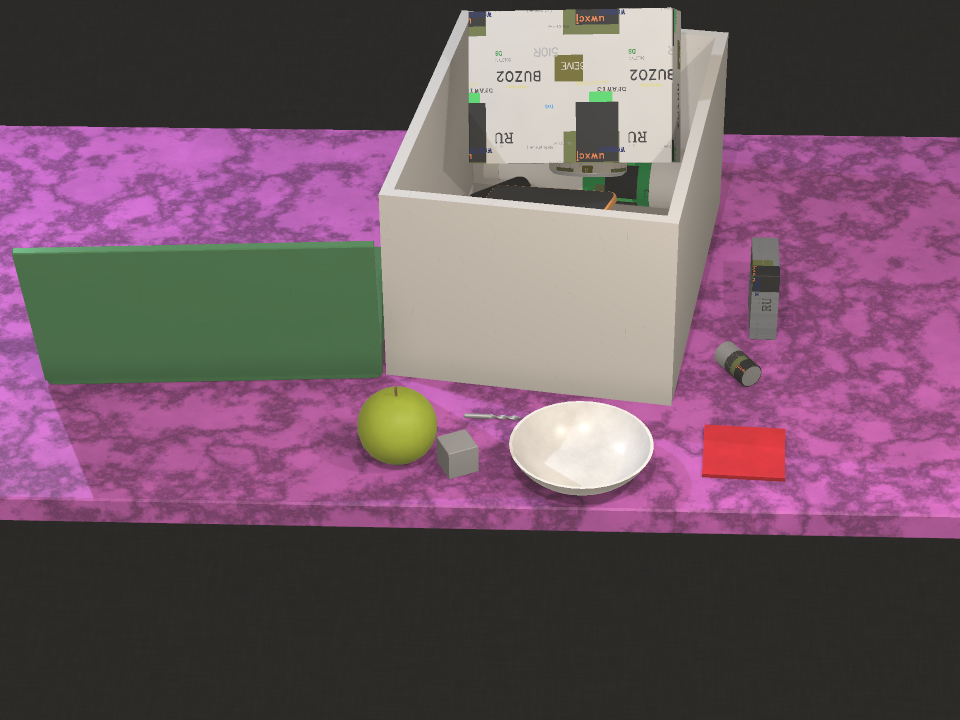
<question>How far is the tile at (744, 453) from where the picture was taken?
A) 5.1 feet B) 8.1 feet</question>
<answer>B</answer>
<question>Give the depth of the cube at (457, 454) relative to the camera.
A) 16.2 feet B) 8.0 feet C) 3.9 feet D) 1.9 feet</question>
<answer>B</answer>
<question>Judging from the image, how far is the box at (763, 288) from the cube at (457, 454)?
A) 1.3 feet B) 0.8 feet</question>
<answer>A</answer>
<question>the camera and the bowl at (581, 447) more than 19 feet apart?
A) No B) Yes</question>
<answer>A</answer>
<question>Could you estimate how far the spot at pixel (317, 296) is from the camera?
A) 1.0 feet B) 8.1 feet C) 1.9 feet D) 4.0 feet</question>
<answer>B</answer>
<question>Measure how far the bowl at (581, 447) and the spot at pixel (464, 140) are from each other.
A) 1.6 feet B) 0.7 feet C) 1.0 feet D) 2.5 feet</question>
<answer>A</answer>
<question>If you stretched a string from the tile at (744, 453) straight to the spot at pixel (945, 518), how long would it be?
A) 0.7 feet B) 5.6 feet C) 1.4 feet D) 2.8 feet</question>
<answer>A</answer>
